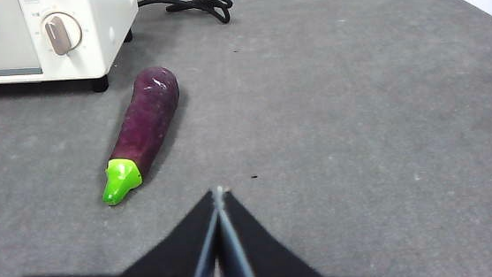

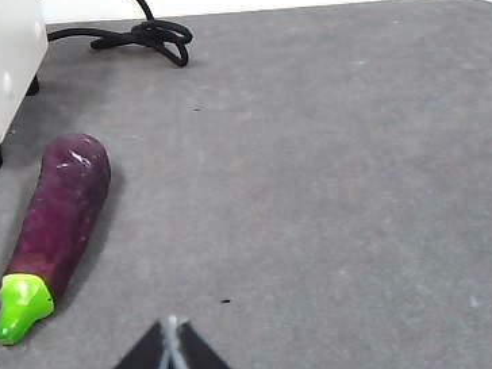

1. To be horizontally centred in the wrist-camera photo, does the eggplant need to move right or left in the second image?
right
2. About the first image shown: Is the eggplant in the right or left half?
left
